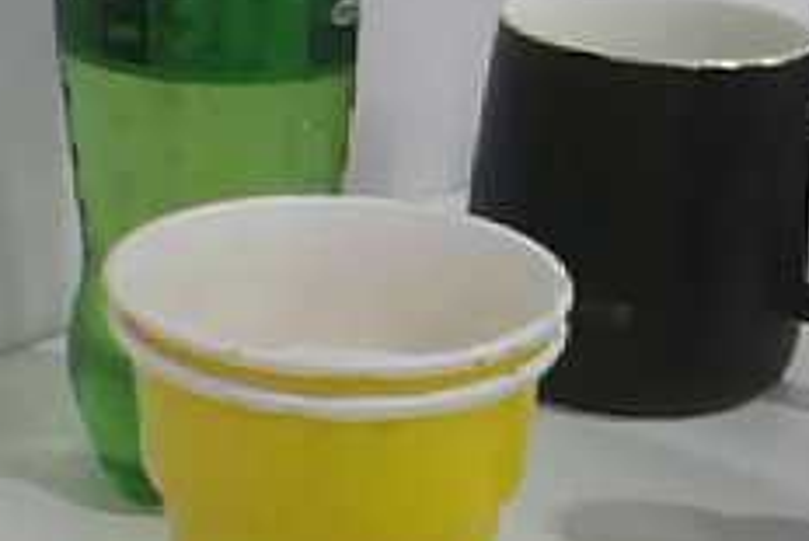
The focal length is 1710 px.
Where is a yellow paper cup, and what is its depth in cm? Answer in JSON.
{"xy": [315, 294], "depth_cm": 29.3}
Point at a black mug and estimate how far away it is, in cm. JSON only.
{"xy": [657, 120], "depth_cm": 38.9}
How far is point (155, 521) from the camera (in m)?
0.359
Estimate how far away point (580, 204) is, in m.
0.399
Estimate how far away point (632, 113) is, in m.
0.389
